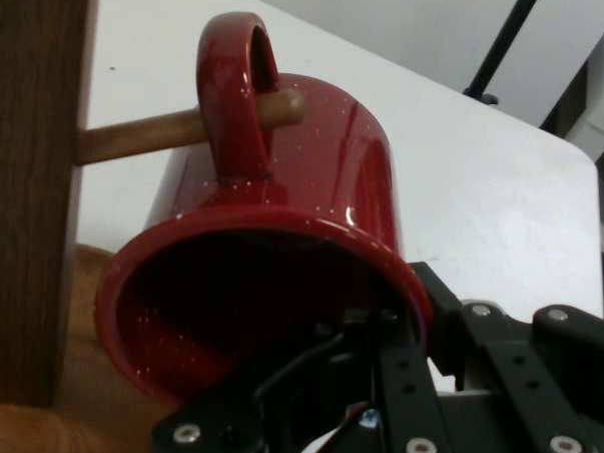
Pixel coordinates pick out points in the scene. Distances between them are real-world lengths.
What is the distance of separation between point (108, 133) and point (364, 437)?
0.105 m

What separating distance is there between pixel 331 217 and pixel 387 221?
2.7cm

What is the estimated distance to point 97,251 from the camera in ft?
1.034

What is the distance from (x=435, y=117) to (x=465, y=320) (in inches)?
16.10

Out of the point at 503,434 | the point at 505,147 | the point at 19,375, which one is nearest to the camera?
the point at 503,434

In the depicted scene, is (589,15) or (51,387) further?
(589,15)

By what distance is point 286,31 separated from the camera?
0.557m

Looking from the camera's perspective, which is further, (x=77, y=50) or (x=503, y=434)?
(x=77, y=50)

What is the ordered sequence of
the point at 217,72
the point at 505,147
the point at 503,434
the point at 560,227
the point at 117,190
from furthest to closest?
the point at 505,147 → the point at 560,227 → the point at 117,190 → the point at 217,72 → the point at 503,434

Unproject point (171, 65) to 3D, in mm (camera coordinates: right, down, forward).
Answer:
(-99, -123, 464)

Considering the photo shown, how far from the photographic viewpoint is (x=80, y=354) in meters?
0.270

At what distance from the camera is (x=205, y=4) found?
0.547 m

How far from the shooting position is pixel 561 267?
0.432 meters

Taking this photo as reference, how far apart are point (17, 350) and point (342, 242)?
0.138 meters

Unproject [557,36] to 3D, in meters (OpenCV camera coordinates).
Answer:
(0.364, -0.271, 0.871)

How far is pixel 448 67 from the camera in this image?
36.09 inches

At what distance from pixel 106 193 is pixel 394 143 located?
231 millimetres

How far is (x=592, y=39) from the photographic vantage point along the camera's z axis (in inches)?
34.20

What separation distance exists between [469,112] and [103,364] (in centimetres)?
40.7

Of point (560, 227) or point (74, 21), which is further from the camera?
point (560, 227)

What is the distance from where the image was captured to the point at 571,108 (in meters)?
1.319

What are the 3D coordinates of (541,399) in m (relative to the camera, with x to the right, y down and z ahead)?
(0.041, 0.030, 0.105)

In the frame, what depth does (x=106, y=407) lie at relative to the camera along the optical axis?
10.06 inches
